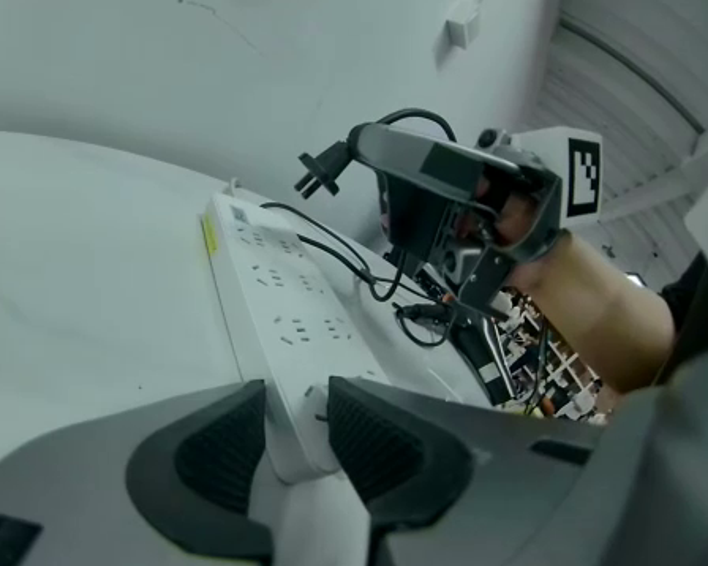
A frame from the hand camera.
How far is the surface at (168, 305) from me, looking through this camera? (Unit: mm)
113
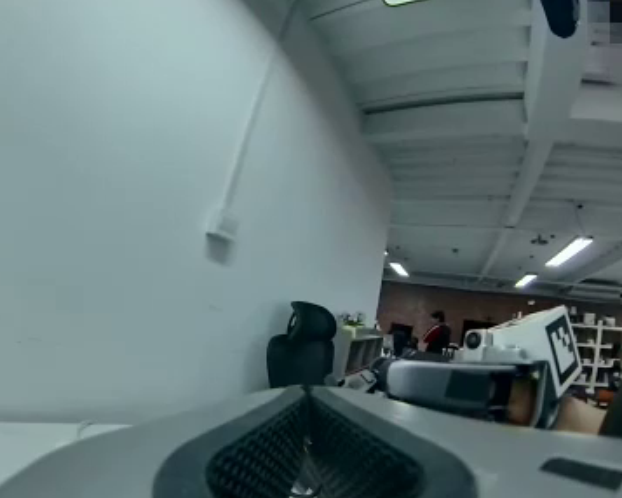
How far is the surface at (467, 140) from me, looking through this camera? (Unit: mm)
1961
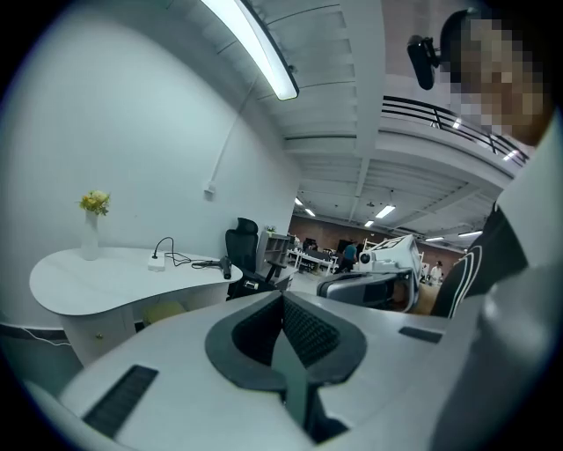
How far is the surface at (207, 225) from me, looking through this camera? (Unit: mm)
1172
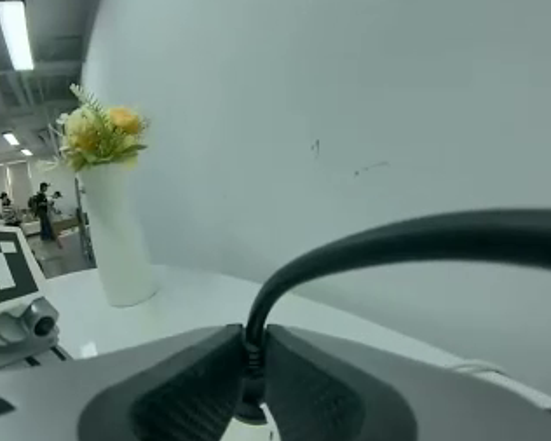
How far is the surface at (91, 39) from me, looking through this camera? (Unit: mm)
1535
